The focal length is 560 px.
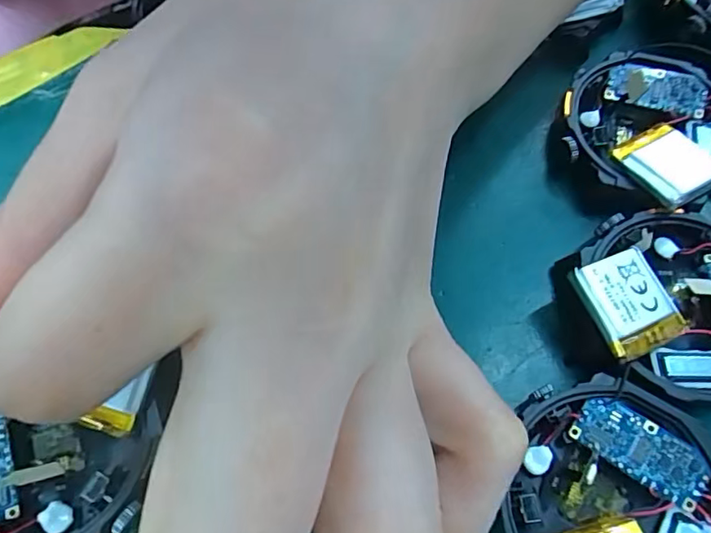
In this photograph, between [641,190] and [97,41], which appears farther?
[97,41]

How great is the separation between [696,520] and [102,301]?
12.0 cm

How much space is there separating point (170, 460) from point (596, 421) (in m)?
0.091

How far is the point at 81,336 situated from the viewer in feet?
0.231

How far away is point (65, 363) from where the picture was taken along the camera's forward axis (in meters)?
0.072

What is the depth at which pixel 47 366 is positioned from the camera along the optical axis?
7.3cm

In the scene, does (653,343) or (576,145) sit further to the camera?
(576,145)

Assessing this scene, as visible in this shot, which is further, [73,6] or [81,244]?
[73,6]

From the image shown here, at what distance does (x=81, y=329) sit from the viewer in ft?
0.230

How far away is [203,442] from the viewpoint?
0.068 m

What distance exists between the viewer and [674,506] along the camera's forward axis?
11.4cm

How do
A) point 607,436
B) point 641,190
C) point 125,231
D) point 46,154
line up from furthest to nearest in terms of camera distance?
point 641,190, point 607,436, point 46,154, point 125,231

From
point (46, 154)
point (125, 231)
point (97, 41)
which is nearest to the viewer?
point (125, 231)

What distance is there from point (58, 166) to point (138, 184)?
0.039m

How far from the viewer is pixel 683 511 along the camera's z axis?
0.114 meters

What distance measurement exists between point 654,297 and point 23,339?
124 mm

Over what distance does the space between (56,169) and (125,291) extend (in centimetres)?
4.0

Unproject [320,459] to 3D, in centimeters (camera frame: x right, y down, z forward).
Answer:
(-0.4, 2.4, 7.0)

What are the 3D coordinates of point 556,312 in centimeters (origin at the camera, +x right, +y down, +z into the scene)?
(5.1, 1.2, 14.1)

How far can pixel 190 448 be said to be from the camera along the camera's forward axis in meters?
0.069

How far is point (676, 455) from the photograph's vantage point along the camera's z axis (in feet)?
0.380

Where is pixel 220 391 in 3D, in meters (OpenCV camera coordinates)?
(-0.017, 0.016, 0.070)
